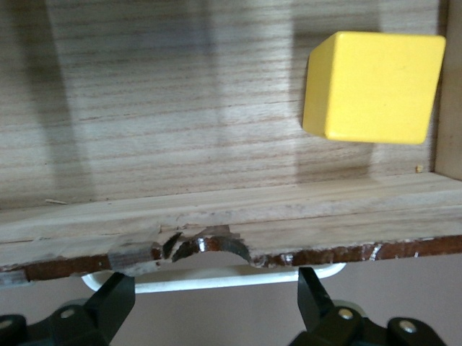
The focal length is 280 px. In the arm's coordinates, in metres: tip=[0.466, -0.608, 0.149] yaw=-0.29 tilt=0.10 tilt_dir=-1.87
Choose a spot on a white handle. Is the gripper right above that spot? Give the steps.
White handle: at (236, 275)
Spot straight below the gripper: (216, 274)
Offset right in the image ≈ 0.012 m
Offset up in the image ≈ -0.002 m
Image right, in the arm's axes = (cos(yaw), sin(yaw)) = (cos(-0.29), sin(-0.29)) = (0.958, -0.286)
Image up, in the arm's axes = (-sin(yaw), cos(yaw)) = (0.286, 0.958)
Move = offset right × image right + offset up × image up = 0.012 × (0.958, -0.286) + (-0.002) × (0.286, 0.958) = (0.011, -0.005) m
Target = tip + move = (0.466, -0.608) + (0.011, -0.005) = (0.477, -0.613) m
Length of the move = √(0.011² + (-0.005)²) = 0.012 m
Lined up (within 0.02 m)? 0.012 < 0.02, so yes
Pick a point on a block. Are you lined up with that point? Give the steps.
Block: at (372, 81)
Spot straight below the gripper: (216, 274)
Offset right in the image ≈ 0.077 m
Offset up in the image ≈ 0.110 m
Image right, in the arm's axes = (cos(yaw), sin(yaw)) = (cos(-0.29), sin(-0.29)) = (0.958, -0.286)
Image up, in the arm's axes = (-sin(yaw), cos(yaw)) = (0.286, 0.958)
Move = offset right × image right + offset up × image up = 0.077 × (0.958, -0.286) + 0.110 × (0.286, 0.958) = (0.105, 0.083) m
Target = tip + move = (0.466, -0.608) + (0.105, 0.083) = (0.571, -0.525) m
Length of the move = √(0.105² + 0.083²) = 0.134 m
Lined up (within 0.02 m)? 0.134 ≥ 0.02, so no
